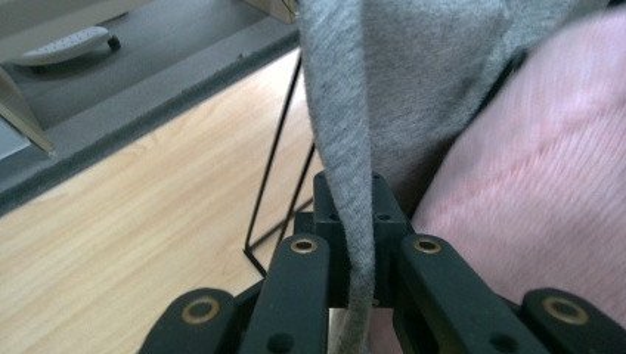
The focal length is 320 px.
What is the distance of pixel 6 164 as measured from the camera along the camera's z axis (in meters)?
1.05

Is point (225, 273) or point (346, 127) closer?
point (346, 127)

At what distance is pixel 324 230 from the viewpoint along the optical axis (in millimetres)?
82

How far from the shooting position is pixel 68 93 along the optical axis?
4.366 ft

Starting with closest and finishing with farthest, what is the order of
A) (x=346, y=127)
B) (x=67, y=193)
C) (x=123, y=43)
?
(x=346, y=127), (x=67, y=193), (x=123, y=43)

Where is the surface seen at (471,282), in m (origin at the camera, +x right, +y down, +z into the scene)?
(0.029, 0.019, 0.059)

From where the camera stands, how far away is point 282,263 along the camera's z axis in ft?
0.22

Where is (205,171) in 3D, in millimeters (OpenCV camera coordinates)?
(-103, -5, 307)

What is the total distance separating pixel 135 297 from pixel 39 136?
120.6 centimetres

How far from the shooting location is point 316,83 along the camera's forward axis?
71mm

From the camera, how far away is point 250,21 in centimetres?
159.4

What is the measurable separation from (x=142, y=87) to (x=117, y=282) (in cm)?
129.8

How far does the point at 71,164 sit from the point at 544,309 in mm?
1374

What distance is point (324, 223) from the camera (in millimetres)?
81

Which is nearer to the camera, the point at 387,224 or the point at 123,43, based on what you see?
the point at 387,224

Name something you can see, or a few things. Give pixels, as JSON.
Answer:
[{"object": "pink knit", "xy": [539, 170]}, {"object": "wire stand", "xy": [272, 155]}]

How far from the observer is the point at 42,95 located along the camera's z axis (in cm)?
133.0

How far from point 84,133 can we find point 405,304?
1.44 m
